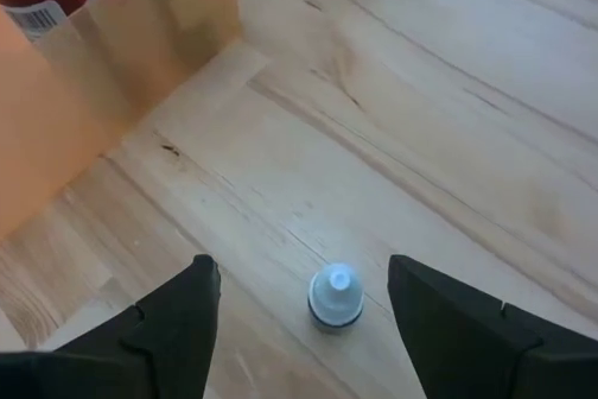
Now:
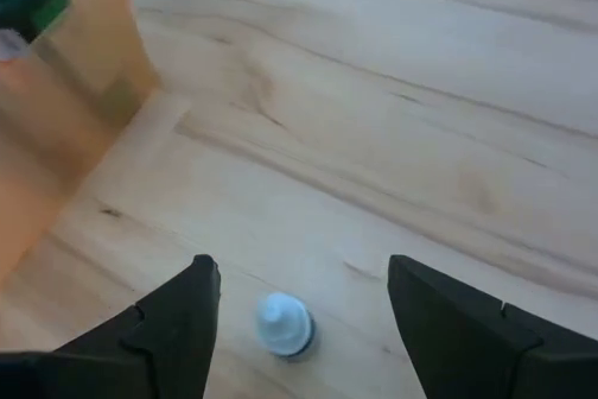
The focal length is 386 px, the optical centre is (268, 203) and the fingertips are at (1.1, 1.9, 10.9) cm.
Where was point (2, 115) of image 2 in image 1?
[95, 30]
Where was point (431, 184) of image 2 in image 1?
[497, 195]
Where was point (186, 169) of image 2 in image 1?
[254, 125]
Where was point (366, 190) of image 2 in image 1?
[430, 186]
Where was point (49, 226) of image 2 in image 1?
[108, 149]
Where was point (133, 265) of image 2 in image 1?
[186, 206]
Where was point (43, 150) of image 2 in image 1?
[121, 73]
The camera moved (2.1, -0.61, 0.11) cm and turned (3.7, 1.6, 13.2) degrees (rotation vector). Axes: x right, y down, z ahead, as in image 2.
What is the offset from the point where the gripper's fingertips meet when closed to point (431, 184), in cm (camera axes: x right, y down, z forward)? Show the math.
Same point in image 1: (497, 195)
Lens distortion: small
Corrected for the turn = (497, 195) rotated by (-3.7, -1.6, -13.2) degrees = (477, 170)
Parallax in x = 477 - 431 = 46 px
Pixels from centre = 477 - 268 = 209 px
Depth = (focal length * move right - pixels from centre * move ahead) / parallax = (386 * 2.1 - 209 * 0.11) / 46 = (810.6 - 22.99) / 46 = 787.61 / 46 = 17.1 cm
Right of the camera = (x - centre x) * depth / focal length = (431 - 268) * 17.1 / 386 = 7.2 cm
Down from the camera = (y - centre y) * depth / focal length = (184 - 203) * 17.1 / 386 = -0.8 cm
From the fingertips = (right, down, depth) - fingertips = (7.2, -0.8, 17.1) - (1.1, 1.9, 10.9) = (6.1, -2.7, 6.2) cm
Between the fingers? no
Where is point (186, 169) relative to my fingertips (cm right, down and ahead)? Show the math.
Same point in image 1: (254, 125)
Lens distortion: small
Corrected for the turn = (254, 125) rotated by (-3.7, -1.6, -13.2) degrees = (229, 157)
Parallax in x = 229 - 186 = 43 px
Pixels from centre = 229 - 268 = -39 px
Depth = (focal length * move right - pixels from centre * move ahead) / parallax = (386 * 2.1 - (-39) * 0.11) / 43 = (810.6 - (-4.29)) / 43 = 814.89 / 43 = 19.0 cm
Right of the camera = (x - centre x) * depth / focal length = (186 - 268) * 19.0 / 386 = -4.0 cm
Down from the camera = (y - centre y) * depth / focal length = (169 - 203) * 19.0 / 386 = -1.7 cm
From the fingertips = (right, down, depth) - fingertips = (-4.0, -1.7, 19.0) - (1.1, 1.9, 10.9) = (-5.1, -3.6, 8.1) cm
Between the fingers? no
